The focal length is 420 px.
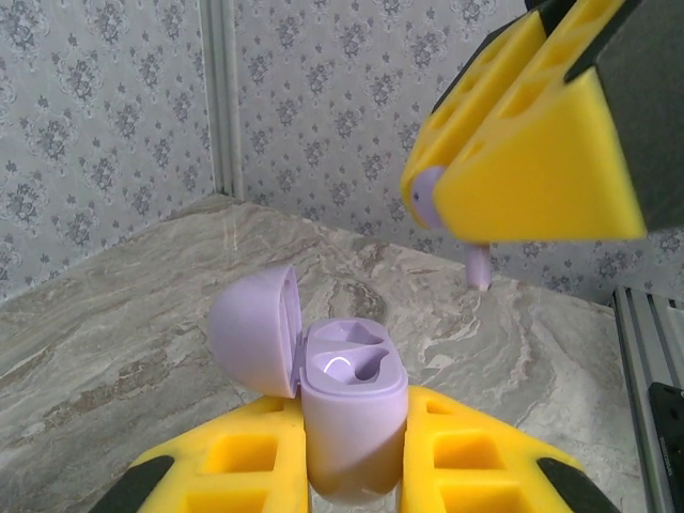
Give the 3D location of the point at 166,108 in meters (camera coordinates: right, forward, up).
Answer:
(-0.288, 0.691, 0.246)

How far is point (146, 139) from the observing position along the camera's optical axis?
2.211 ft

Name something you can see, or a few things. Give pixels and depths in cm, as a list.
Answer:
- lavender charging case (354, 410): 6.7 cm

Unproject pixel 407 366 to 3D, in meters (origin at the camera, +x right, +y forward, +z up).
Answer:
(0.077, 0.477, -0.124)

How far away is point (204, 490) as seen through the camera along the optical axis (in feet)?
0.183

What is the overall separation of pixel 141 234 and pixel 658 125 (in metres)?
0.705

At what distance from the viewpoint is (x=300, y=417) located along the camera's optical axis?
73mm

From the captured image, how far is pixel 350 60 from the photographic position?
2.239 feet

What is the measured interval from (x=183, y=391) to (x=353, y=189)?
1.608ft

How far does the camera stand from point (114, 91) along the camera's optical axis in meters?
0.596

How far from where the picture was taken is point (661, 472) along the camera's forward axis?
1.243ft

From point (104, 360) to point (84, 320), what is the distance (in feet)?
0.261

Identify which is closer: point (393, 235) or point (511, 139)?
point (511, 139)

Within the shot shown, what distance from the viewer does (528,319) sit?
0.567 m

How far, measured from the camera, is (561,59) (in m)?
0.077

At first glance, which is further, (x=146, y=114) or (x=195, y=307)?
(x=146, y=114)

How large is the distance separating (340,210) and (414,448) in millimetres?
767

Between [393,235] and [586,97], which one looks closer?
[586,97]
